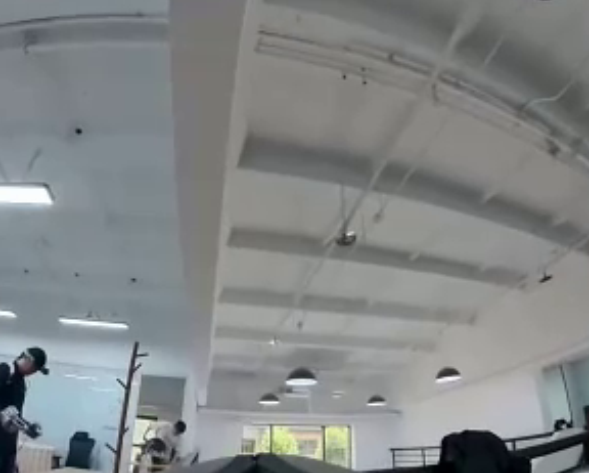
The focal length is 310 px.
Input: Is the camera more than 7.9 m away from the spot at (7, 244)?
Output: No
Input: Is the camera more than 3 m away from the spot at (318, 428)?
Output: Yes
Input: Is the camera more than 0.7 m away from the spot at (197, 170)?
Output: Yes
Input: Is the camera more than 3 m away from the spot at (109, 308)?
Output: Yes
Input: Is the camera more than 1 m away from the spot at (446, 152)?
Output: Yes
